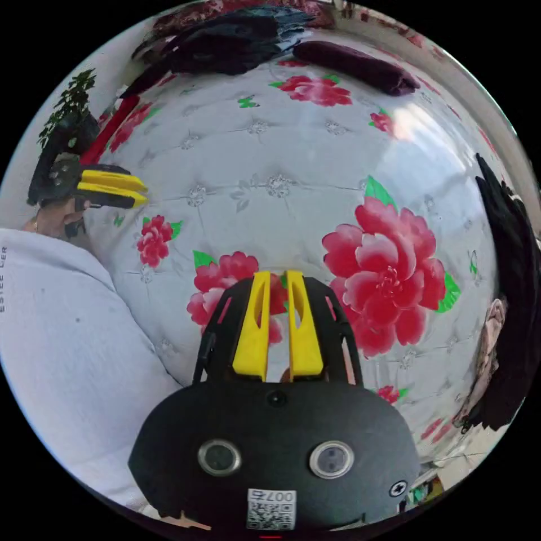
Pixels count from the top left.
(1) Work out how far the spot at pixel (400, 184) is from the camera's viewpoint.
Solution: 9.9 centimeters
